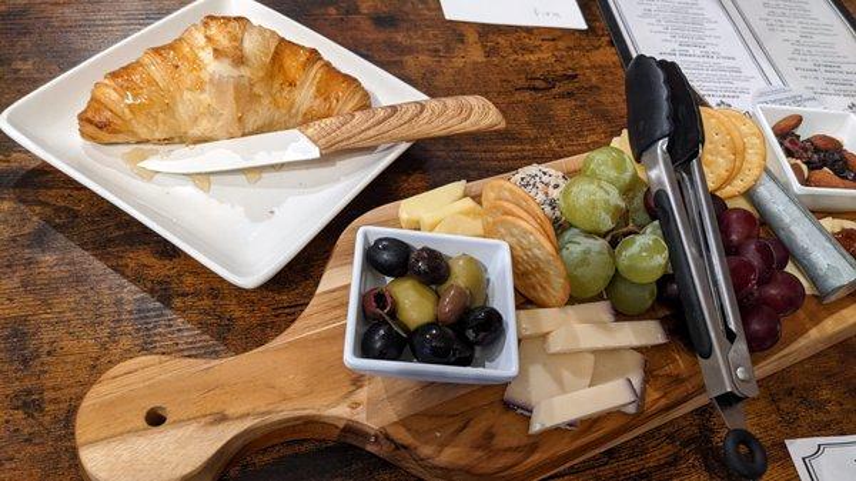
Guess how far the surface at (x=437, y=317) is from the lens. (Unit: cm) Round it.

41 centimetres.

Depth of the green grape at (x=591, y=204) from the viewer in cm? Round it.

45 centimetres.

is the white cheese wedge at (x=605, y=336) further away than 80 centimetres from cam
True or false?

False.

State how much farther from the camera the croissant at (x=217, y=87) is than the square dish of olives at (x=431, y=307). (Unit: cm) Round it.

8 centimetres.

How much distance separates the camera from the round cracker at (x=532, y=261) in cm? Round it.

45 centimetres.

